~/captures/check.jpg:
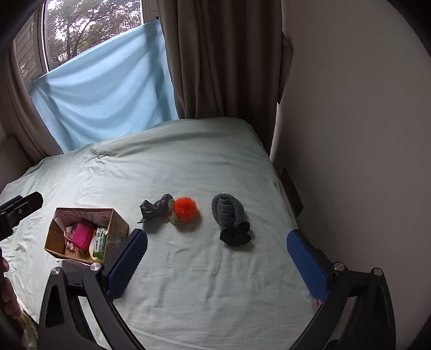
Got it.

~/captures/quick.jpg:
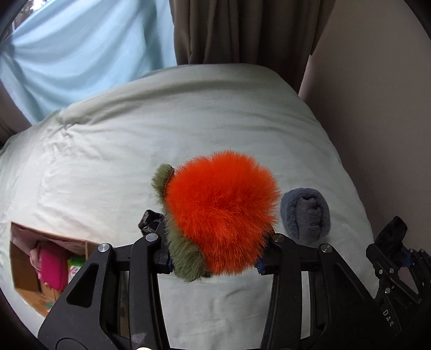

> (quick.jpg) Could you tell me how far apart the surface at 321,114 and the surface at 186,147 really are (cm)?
53.6 centimeters
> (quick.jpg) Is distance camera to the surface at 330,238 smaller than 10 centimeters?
no
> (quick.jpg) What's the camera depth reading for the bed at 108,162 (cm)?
32.1 centimeters
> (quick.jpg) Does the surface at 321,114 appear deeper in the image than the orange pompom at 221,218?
yes
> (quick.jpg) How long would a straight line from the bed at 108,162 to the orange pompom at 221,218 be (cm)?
35.6 centimeters
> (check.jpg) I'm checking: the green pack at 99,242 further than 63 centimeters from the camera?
no
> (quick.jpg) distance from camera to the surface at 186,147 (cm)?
33.5 centimeters
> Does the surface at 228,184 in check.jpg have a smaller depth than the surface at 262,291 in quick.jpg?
no
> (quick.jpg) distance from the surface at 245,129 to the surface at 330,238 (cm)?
28.5 centimeters
